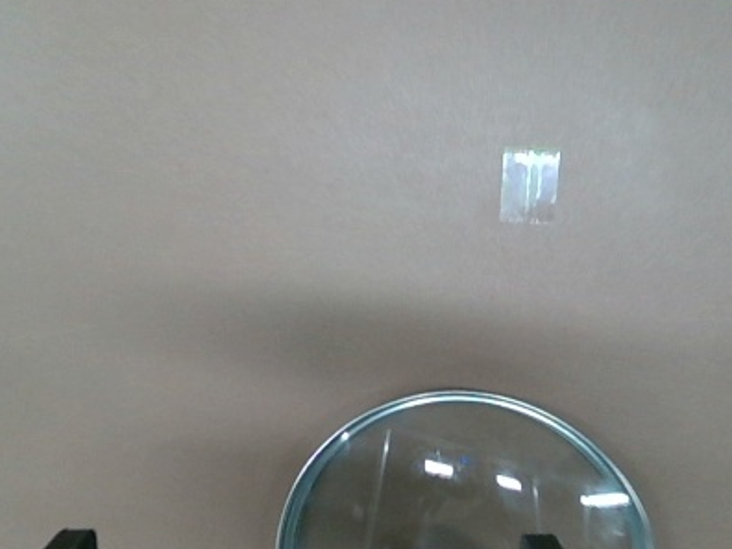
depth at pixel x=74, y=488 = 35.0 centimetres.
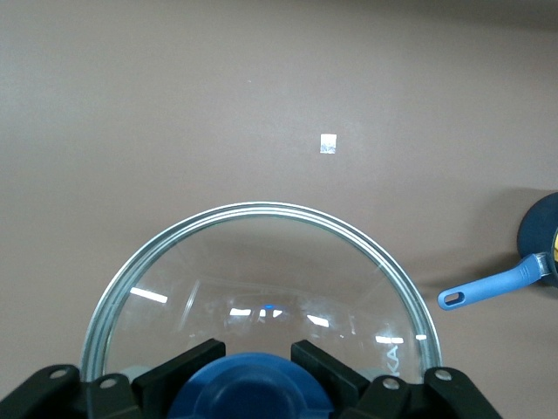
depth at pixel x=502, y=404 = 57.4 centimetres.
